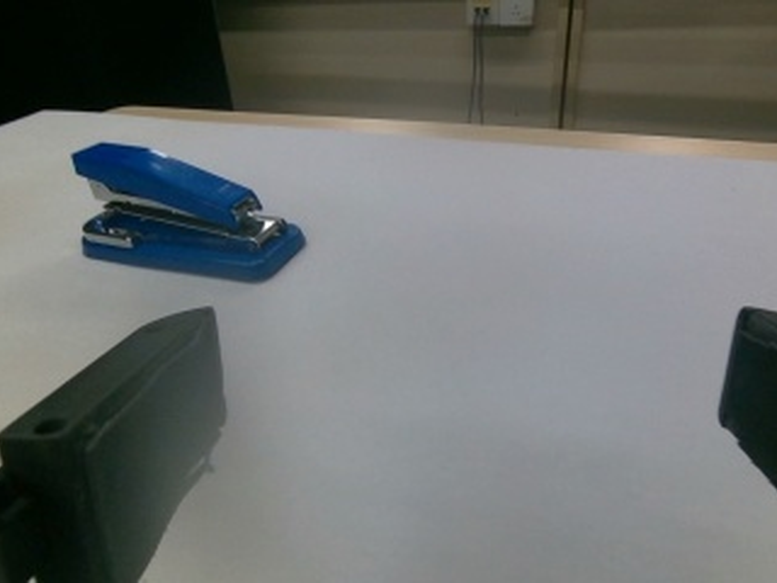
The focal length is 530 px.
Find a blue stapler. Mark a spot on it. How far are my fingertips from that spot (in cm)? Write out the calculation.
Where the fingertips would meet: at (463, 331), depth ≈ 11.2 cm
Blue stapler: at (180, 222), depth ≈ 29.2 cm
Forward = object depth - fingertip depth = 29.2 - 11.2 = 18.0 cm
Right of the fingertips ≈ -14.2 cm
Down from the fingertips ≈ -4.7 cm
Straight-line distance = √(forward² + right² + down²) = √(18.0² + (-14.2)² + (-4.7)²) = 23.4 cm
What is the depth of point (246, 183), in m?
0.388
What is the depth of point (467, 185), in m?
0.361
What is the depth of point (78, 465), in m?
0.056
